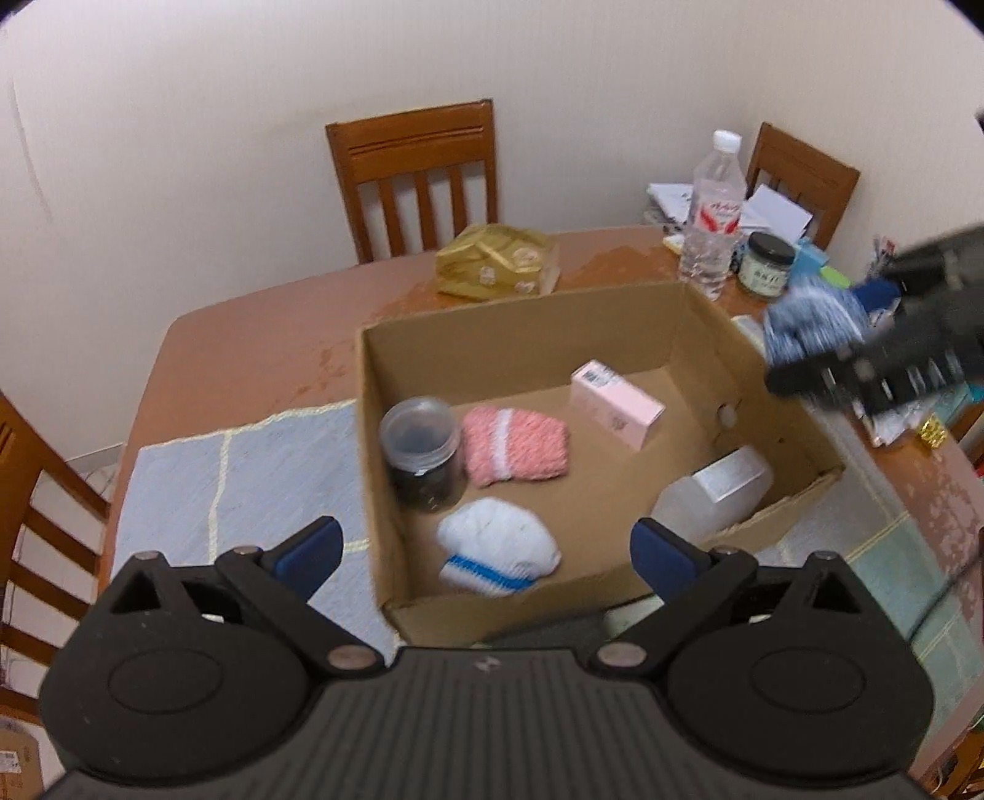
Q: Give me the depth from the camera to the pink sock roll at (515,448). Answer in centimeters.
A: around 32.9 centimetres
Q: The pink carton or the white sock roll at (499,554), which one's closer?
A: the white sock roll
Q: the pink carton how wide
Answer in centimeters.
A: around 4.2 centimetres
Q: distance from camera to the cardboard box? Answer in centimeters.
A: around 35.8 centimetres
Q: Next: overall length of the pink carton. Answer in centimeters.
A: around 7.7 centimetres
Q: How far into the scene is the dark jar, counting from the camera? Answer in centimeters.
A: around 28.1 centimetres
